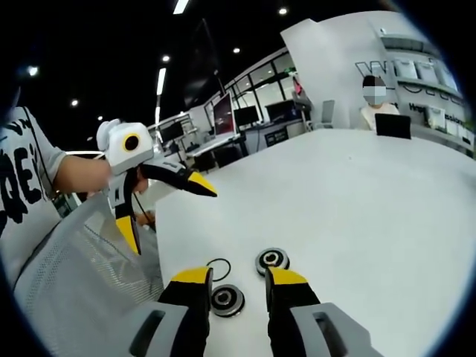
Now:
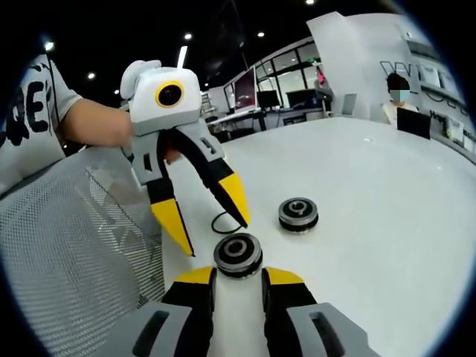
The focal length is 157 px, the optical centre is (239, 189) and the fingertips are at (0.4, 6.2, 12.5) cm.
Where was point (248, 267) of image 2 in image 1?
[234, 311]
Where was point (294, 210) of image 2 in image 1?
[268, 262]
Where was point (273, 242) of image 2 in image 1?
[253, 288]
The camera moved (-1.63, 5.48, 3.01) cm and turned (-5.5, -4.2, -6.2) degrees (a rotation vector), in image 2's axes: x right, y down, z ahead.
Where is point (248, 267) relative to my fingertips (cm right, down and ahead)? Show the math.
Match in image 1: (234, 311)
Lens distortion: too large to triangulate
Depth by eye ≈ 11.3 cm
Right of the camera ≈ 0.7 cm
Down from the camera ≈ 6.1 cm
From the fingertips = (right, down, depth) - fingertips = (0.7, 6.1, 11.3) - (0.4, 6.2, 12.5) = (0.3, -0.1, -1.2) cm
Would the fingertips close on that exact spot? yes
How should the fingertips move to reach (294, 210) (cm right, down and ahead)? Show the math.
Match in image 1: (268, 262)
Lens distortion: too large to triangulate
Depth by eye ≈ 15.7 cm
Right of the camera ≈ 5.8 cm
Down from the camera ≈ 2.2 cm
From the fingertips = (right, down, depth) - fingertips = (5.8, 2.2, 15.7) - (0.4, 6.2, 12.5) = (5.4, -4.0, 3.2) cm
Would the fingertips close on that exact spot? no
